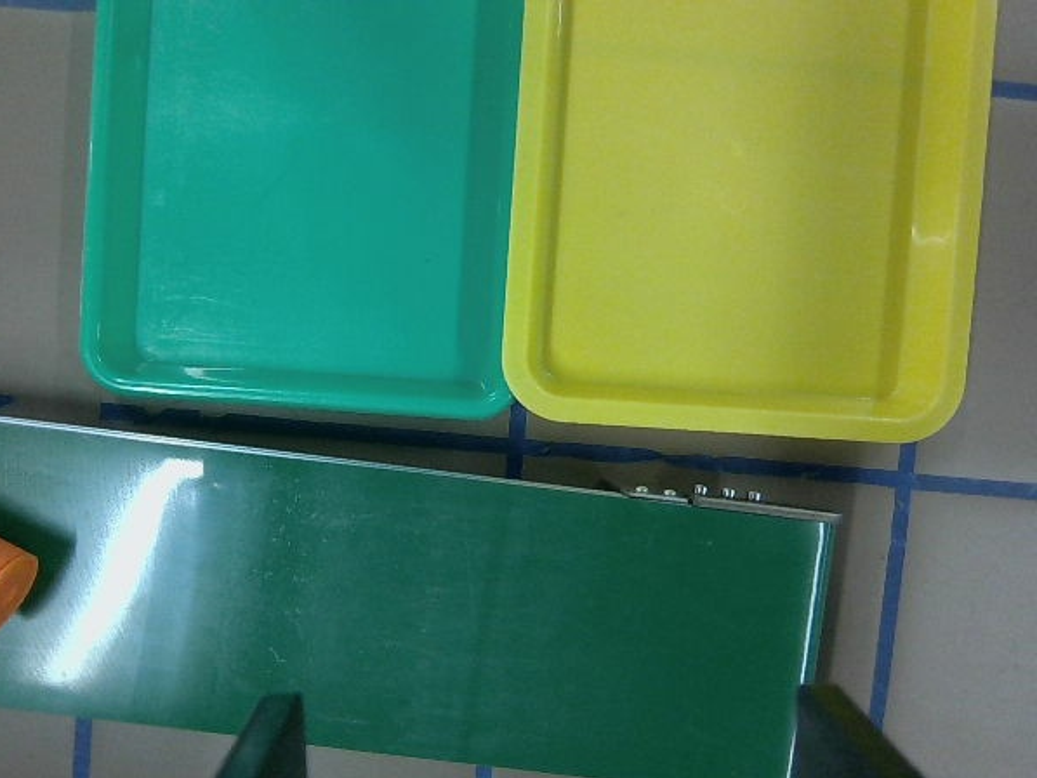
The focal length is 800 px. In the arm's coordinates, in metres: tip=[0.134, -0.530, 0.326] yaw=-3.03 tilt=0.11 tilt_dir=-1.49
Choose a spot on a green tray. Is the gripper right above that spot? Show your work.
Green tray: at (301, 183)
Going straight down, the gripper lands at: (509, 537)
Gap right in the image ≈ -0.118 m
Gap up in the image ≈ 0.204 m
Image right, in the arm's axes = (cos(yaw), sin(yaw)) = (cos(-3.03), sin(-3.03)) = (-0.994, -0.111)
Image up, in the arm's axes = (-sin(yaw), cos(yaw)) = (0.111, -0.994)
Move = gap right × image right + gap up × image up = -0.118 × (-0.994, -0.111) + 0.204 × (0.111, -0.994) = (0.140, -0.190) m
Goal = tip + move = (0.134, -0.530) + (0.140, -0.190) = (0.274, -0.720) m
Length of the move = √(0.140² + (-0.190)²) = 0.236 m
Lined up (within 0.02 m)? 0.236 ≥ 0.02, so no
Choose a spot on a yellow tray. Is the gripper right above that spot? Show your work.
Yellow tray: at (749, 174)
Going straight down, the gripper lands at: (509, 537)
Gap right in the image ≈ 0.149 m
Gap up in the image ≈ 0.207 m
Image right, in the arm's axes = (cos(yaw), sin(yaw)) = (cos(-3.03), sin(-3.03)) = (-0.994, -0.111)
Image up, in the arm's axes = (-sin(yaw), cos(yaw)) = (0.111, -0.994)
Move = gap right × image right + gap up × image up = 0.149 × (-0.994, -0.111) + 0.207 × (0.111, -0.994) = (-0.125, -0.222) m
Goal = tip + move = (0.134, -0.530) + (-0.125, -0.222) = (0.009, -0.752) m
Length of the move = √((-0.125)² + (-0.222)²) = 0.255 m
Lined up (within 0.02 m)? 0.255 ≥ 0.02, so no
